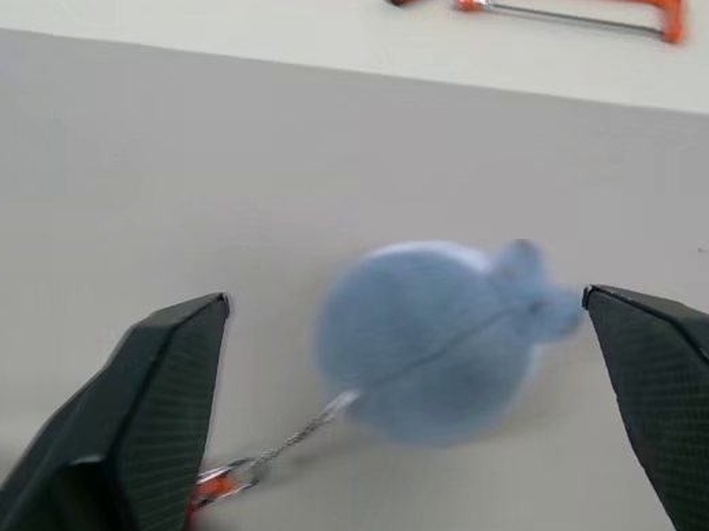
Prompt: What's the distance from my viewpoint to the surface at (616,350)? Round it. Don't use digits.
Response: four inches

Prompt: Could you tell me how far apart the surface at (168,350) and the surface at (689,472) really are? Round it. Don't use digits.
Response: three inches

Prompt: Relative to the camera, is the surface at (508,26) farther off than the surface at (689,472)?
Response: yes

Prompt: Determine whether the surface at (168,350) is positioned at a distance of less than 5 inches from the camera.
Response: yes

